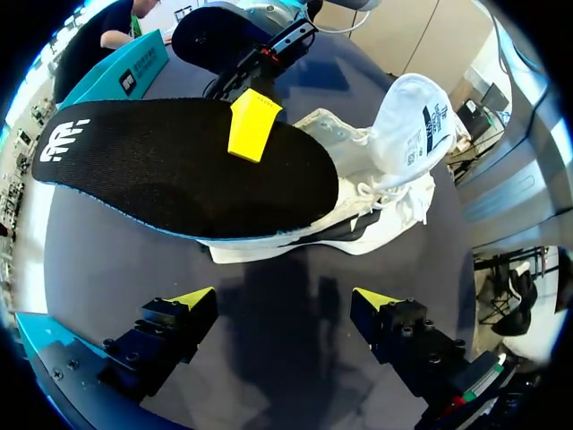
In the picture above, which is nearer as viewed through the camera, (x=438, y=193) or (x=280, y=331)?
(x=280, y=331)

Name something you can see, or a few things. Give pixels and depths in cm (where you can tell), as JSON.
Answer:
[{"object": "dark table", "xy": [269, 376], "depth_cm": 15.8}, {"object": "black insole", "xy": [180, 166], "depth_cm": 8.0}, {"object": "white shoe", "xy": [385, 179]}]

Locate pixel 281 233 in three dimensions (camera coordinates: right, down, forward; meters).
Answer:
(-0.002, 0.008, 0.105)

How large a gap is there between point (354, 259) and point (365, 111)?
0.27 meters

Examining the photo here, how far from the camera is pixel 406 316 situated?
6.5cm

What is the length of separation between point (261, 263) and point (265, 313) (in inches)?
2.17

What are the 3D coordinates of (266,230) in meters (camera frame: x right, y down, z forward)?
(-0.010, 0.006, 0.100)

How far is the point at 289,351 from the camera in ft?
0.56

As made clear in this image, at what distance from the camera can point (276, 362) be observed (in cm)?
16.5

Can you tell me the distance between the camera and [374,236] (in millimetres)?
177

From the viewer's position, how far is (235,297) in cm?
18.6

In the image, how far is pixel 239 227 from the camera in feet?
0.30

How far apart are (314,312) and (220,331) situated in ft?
0.35

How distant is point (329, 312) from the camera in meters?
0.19

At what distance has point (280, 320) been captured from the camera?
0.18 meters

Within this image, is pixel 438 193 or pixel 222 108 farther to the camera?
pixel 438 193

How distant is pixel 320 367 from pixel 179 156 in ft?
0.78

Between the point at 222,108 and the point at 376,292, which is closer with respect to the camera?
the point at 222,108
